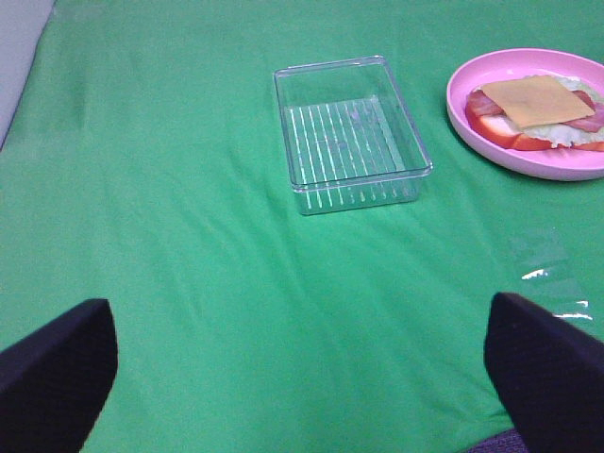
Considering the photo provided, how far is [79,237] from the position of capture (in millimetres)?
458

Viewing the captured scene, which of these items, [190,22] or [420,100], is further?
[190,22]

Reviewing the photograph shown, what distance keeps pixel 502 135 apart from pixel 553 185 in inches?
2.78

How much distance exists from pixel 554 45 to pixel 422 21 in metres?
0.18

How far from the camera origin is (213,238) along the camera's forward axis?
44.8cm

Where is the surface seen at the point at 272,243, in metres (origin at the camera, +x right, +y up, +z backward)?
(-0.026, -0.036, -0.441)

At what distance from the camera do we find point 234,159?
0.52m

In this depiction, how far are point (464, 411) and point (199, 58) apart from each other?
1.761ft

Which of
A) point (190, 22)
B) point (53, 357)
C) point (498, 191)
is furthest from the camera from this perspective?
point (190, 22)

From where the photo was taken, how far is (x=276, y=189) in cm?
48.5

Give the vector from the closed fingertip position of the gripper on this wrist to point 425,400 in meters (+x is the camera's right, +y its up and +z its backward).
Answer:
(0.091, -0.111, -0.222)

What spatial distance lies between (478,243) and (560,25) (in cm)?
41.6

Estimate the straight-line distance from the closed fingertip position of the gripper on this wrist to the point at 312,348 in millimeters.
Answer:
265

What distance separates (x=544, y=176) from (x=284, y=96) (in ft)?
0.97

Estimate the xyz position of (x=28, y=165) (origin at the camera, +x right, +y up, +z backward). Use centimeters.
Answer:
(-30.5, 4.5, -52.8)

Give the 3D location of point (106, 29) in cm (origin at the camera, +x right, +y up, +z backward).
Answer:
(-29.4, 26.7, -71.3)

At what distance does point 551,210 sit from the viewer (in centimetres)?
44.9

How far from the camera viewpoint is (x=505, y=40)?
640 millimetres

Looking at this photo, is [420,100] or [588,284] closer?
[588,284]

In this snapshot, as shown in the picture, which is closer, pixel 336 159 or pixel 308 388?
pixel 308 388

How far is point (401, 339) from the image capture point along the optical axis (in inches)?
14.73

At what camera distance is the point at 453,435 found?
0.33 metres

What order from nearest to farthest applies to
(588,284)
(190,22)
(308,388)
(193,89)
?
(308,388) → (588,284) → (193,89) → (190,22)

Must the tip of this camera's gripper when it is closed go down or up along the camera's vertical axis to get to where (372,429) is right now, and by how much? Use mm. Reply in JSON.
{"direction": "down", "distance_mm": 127}

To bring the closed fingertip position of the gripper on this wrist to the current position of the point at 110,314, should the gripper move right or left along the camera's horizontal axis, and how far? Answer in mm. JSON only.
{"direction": "left", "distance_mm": 48}

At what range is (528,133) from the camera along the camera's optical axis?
0.48 metres
